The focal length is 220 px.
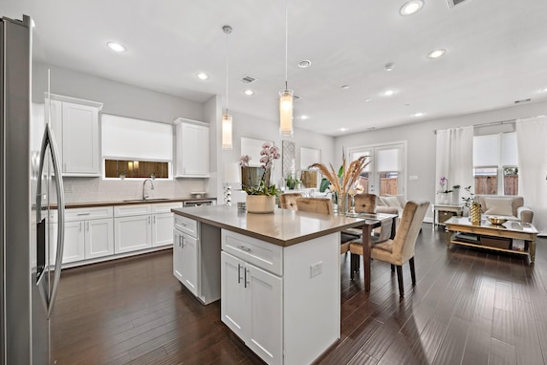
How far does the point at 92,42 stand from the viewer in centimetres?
260

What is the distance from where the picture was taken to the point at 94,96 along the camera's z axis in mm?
3526

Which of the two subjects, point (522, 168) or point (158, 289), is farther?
point (522, 168)

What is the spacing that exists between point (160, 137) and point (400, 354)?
458 cm

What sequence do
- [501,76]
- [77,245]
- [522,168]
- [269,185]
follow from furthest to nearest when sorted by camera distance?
1. [522,168]
2. [501,76]
3. [77,245]
4. [269,185]

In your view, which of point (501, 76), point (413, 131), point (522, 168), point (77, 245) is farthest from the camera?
point (413, 131)

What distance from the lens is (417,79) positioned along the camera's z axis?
12.2ft

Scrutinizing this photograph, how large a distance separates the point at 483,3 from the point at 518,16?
542 mm

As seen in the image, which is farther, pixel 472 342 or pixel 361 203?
pixel 361 203

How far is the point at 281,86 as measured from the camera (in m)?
3.92

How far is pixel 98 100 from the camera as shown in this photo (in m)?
3.57

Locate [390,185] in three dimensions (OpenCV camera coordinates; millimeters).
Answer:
(3739, 82, 7310)

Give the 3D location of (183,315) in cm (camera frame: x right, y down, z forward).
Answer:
(-81, 118, 202)

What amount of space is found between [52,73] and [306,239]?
172 inches

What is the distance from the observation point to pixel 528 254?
11.3 ft

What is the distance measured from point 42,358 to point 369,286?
8.48 feet

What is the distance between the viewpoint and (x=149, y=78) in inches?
142

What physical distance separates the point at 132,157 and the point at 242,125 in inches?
101

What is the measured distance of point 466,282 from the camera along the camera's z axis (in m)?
2.71

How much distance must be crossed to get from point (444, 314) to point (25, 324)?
279cm

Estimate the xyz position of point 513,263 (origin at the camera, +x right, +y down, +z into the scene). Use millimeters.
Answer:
(3357, 1123, 3289)

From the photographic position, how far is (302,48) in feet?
9.11

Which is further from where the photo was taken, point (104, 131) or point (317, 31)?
point (104, 131)
